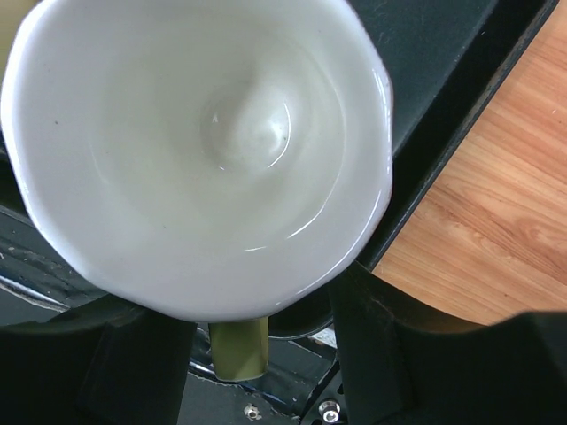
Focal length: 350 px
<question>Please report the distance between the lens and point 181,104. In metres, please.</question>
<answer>0.096</answer>
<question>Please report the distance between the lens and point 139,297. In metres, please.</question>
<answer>0.081</answer>
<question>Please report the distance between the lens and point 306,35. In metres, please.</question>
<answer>0.078</answer>
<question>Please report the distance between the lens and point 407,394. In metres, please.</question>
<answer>0.062</answer>
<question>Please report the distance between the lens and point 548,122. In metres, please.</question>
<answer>0.180</answer>
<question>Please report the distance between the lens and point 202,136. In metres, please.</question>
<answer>0.103</answer>
